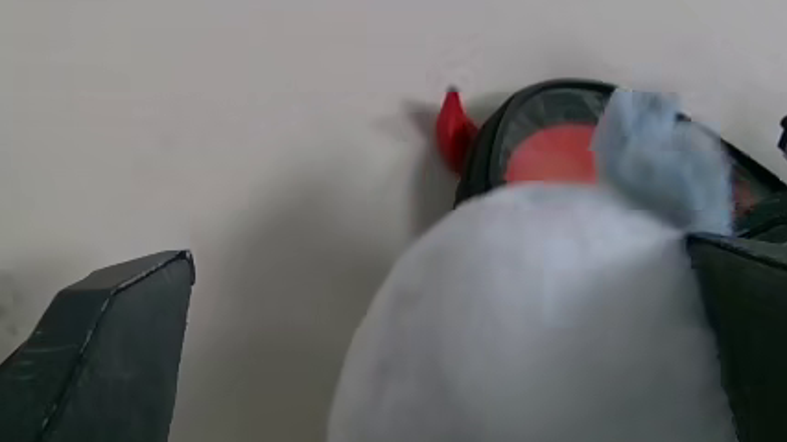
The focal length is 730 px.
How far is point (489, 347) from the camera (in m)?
0.097
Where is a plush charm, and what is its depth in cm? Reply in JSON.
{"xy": [533, 418], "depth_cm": 9.4}
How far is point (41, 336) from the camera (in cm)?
7.1
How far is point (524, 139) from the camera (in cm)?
20.4
